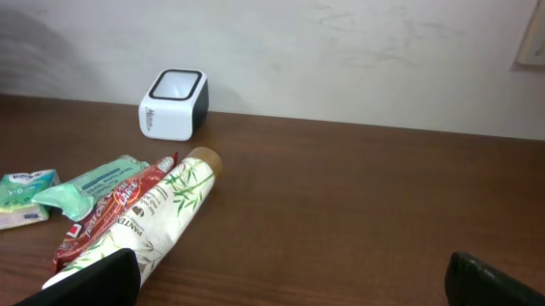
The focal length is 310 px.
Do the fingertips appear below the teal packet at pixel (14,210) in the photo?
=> yes
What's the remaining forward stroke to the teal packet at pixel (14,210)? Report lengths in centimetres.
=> 19.1 cm
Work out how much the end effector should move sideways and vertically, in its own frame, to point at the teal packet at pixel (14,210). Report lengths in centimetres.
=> 28.7 cm left; 11.7 cm down
